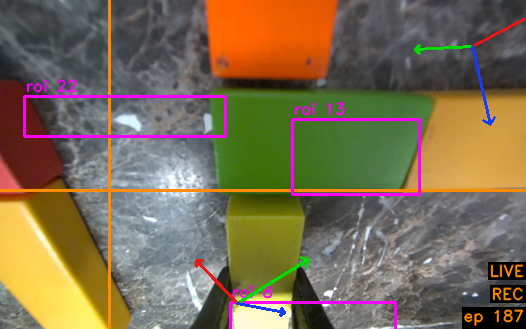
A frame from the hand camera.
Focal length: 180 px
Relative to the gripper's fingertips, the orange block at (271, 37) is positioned 0.002 m right, 0.094 m up and 0.012 m back.
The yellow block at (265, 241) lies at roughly 0.069 m from the camera.
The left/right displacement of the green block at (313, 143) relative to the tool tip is 0.015 m right.
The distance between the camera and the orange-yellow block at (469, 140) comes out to 0.055 m.
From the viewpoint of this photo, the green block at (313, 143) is 0.054 m away.
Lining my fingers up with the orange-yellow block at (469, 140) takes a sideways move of 0.062 m right.
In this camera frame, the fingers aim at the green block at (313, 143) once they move up.
